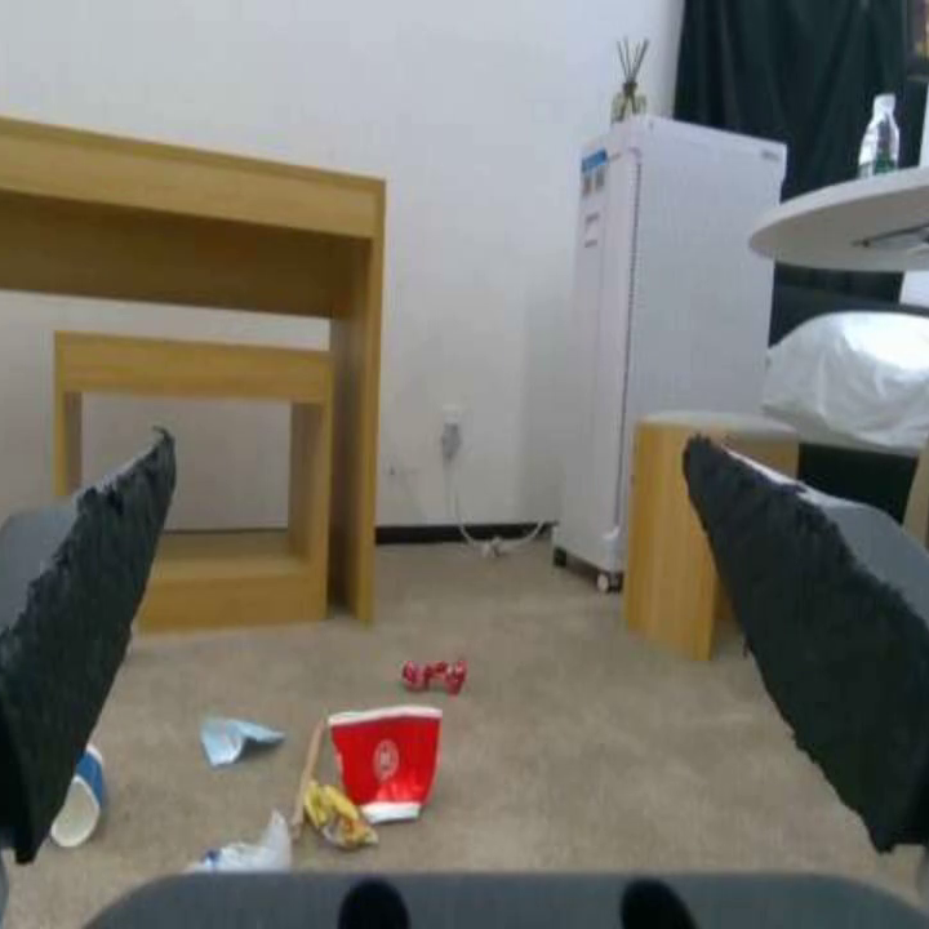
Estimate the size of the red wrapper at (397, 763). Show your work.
Real size ≈ 13.8 cm
Edge pixels: (339, 770), (436, 759)
Apparent size = sqrt((436 - 339)^2 + (770 - 759)^2) = 98 px
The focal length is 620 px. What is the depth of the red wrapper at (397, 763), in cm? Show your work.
Distance = focal length * real size / apparent size = 620 * 13.8 / 98 = 87.3 cm
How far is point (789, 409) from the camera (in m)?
2.38
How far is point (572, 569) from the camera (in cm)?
203.7
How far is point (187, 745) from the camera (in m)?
0.97
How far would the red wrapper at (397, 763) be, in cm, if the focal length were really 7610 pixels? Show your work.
Distance = focal length * real size / apparent size = 7610 * 13.8 / 98 = 1071.6 cm
